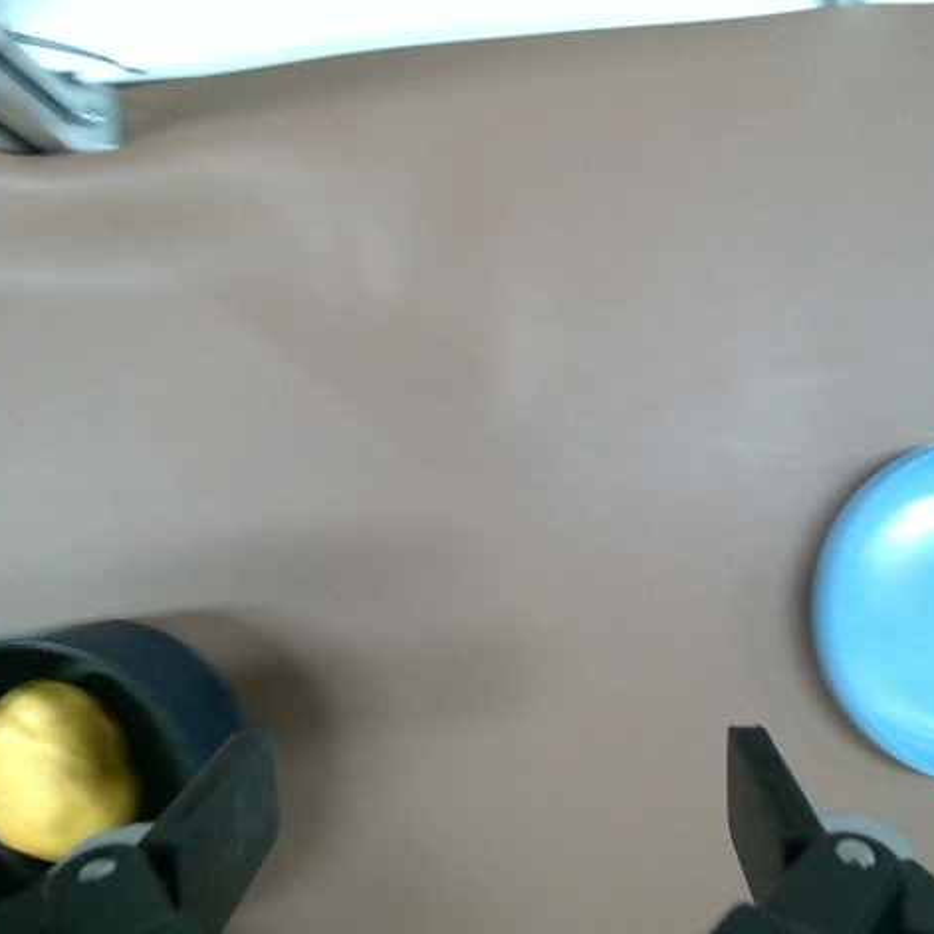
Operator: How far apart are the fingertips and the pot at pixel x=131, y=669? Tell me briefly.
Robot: Around 29.0 cm to the pot at pixel x=131, y=669.
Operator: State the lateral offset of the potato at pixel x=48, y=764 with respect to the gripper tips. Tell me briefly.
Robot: 23.4 cm to the left, more or less.
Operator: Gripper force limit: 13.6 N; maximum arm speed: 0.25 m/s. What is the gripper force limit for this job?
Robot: The gripper force limit is 13.6 N.
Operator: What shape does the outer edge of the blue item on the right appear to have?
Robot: Its outer edge is rounded, like part of a circle.
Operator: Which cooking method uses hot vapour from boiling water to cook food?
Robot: Steaming
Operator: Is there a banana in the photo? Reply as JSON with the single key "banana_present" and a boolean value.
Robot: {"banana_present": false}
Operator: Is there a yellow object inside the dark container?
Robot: Yes, there is
